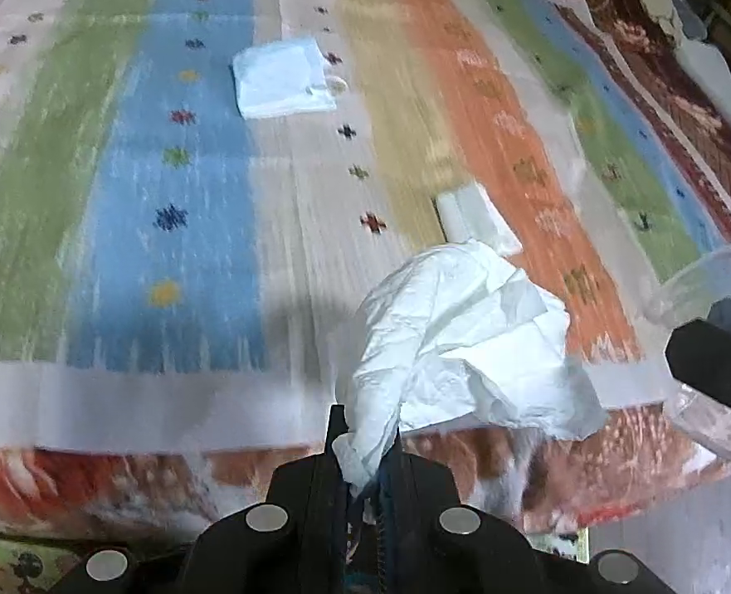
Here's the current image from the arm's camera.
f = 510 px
In the depth comparison of the crumpled white tissue at <461, 347> and the spot at <609, 491>, the closer one is the crumpled white tissue at <461, 347>.
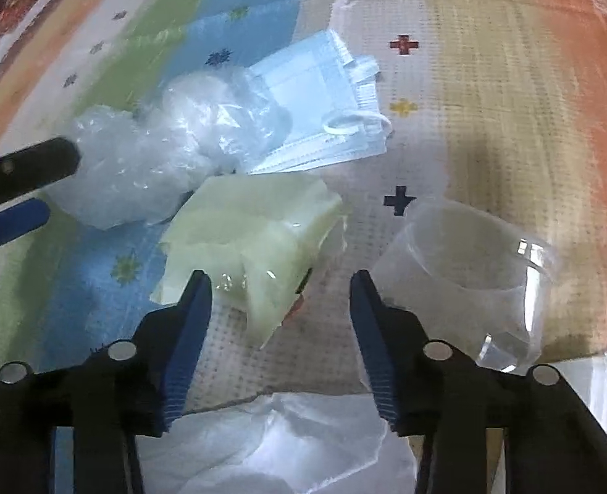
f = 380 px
In the depth comparison of the striped bedspread at <500, 32> and the spot at <138, 7>, the closer one is the striped bedspread at <500, 32>.
